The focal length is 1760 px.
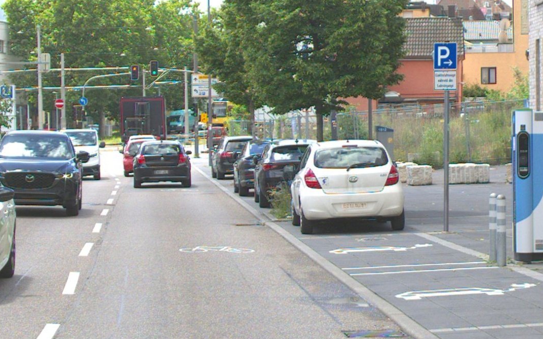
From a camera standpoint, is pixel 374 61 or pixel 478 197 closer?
pixel 374 61

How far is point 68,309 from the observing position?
16536mm

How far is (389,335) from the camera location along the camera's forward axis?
47.7ft

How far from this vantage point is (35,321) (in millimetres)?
15358

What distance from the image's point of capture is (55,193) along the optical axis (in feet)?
112

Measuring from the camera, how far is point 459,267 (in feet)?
67.5

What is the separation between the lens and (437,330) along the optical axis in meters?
14.6

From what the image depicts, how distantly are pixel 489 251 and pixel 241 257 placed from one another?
329 cm

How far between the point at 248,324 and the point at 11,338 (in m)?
2.25

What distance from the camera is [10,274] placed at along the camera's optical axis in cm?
1764

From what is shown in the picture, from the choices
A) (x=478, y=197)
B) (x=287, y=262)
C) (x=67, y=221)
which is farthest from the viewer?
(x=478, y=197)

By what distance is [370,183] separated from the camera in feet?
92.2

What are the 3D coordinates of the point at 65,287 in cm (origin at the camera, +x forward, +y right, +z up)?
(1891, -221, -125)

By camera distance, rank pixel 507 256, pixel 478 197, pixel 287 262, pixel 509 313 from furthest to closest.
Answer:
1. pixel 478 197
2. pixel 287 262
3. pixel 507 256
4. pixel 509 313

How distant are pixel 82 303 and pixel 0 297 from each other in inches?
41.2

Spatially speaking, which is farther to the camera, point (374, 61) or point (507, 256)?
point (374, 61)

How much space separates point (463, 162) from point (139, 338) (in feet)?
138

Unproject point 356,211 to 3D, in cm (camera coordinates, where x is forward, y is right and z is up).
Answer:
(2811, 136, -67)

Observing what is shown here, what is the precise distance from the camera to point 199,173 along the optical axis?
51.7m

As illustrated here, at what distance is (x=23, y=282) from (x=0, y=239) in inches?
85.9

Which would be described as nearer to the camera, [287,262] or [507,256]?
[507,256]

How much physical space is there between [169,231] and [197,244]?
2.87 meters

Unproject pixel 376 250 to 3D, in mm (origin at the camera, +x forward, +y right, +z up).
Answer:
(24233, 1447, -1116)
